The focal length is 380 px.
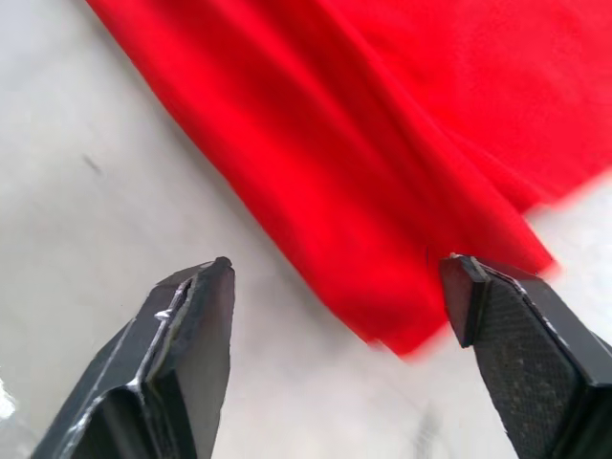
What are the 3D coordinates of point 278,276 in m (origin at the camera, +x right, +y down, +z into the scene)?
(-0.009, 0.017, 0.131)

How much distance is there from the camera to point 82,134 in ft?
0.482

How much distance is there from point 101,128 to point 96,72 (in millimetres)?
26

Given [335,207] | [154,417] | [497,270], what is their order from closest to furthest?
[154,417] → [497,270] → [335,207]

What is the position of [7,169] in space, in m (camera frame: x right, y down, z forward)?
(-0.115, -0.022, 0.142)

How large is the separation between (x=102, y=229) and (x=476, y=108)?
0.482 feet

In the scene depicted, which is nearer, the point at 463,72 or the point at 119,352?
the point at 119,352

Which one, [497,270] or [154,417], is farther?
[497,270]

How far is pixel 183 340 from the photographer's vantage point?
0.063 meters

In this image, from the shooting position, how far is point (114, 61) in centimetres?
15.4

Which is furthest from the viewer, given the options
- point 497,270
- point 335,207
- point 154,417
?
point 335,207

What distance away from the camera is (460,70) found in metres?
0.140

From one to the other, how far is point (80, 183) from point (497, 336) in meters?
0.148

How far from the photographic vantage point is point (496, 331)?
7.8 centimetres

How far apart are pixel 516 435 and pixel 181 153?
0.441ft

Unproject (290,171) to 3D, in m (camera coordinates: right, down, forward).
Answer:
(-0.005, -0.019, 0.129)

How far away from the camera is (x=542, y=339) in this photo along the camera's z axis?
0.064 metres

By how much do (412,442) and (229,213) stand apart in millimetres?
99

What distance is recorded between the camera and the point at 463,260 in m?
0.090

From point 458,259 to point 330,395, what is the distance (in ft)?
0.212

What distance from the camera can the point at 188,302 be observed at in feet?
0.235

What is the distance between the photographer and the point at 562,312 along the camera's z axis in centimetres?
6.6

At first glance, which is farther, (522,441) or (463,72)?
(463,72)
